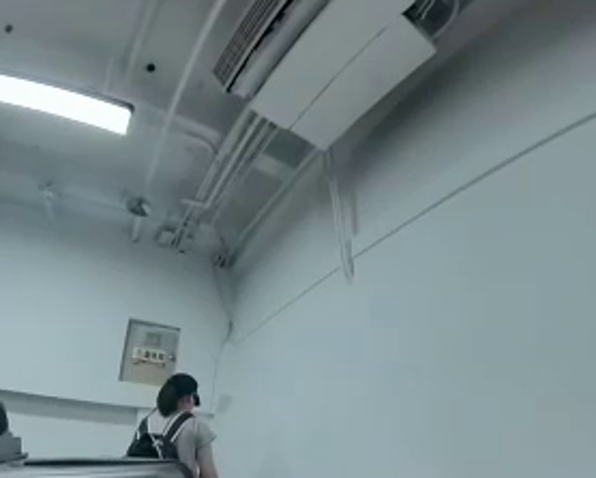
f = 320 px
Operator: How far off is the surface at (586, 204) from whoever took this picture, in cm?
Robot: 85.3
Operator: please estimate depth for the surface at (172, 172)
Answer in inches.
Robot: 114.4
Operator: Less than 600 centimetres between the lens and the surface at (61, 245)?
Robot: yes
